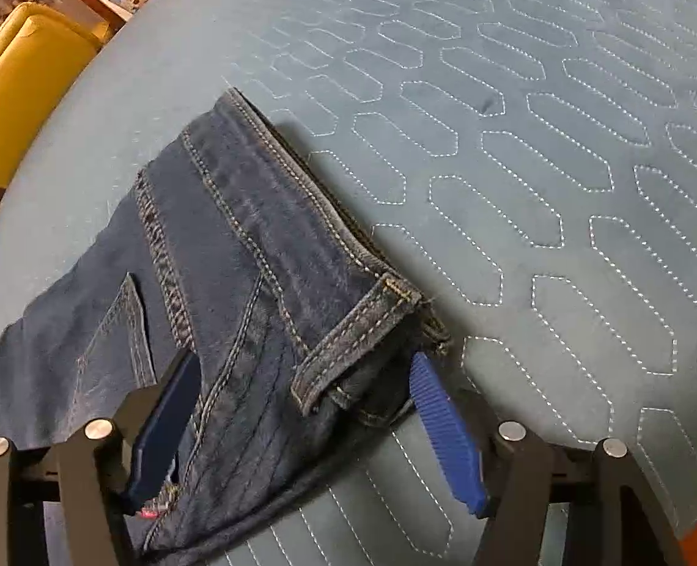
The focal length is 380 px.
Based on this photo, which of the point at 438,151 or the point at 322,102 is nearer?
the point at 438,151

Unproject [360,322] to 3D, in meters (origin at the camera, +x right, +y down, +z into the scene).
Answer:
(0.004, 0.012, 0.118)

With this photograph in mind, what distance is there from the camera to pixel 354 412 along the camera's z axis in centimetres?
12.8

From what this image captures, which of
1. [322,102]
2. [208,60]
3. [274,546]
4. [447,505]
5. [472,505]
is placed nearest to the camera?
[472,505]

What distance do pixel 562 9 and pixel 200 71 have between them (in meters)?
0.35

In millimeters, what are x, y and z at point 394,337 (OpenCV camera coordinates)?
(14, 17, 117)

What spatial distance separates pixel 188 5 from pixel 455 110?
687 millimetres

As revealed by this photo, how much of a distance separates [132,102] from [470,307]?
522 mm

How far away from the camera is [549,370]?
0.12 m

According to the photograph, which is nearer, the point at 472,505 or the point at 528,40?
the point at 472,505

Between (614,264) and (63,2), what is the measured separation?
232.8 cm

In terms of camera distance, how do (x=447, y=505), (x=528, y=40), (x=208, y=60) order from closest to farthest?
(x=447, y=505) → (x=528, y=40) → (x=208, y=60)

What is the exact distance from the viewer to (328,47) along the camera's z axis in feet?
0.79

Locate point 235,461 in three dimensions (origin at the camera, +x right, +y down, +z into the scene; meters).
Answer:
(-0.043, 0.071, 0.133)

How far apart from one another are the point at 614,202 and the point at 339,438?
14.1 cm

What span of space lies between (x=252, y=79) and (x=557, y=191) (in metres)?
0.25

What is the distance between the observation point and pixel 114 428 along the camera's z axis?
0.07 m

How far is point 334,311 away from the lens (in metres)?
0.12

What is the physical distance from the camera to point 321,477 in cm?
13.8

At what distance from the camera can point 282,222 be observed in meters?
0.15

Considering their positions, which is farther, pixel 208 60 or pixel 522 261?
pixel 208 60

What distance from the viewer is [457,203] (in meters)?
0.15

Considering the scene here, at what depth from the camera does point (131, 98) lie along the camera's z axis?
438 mm
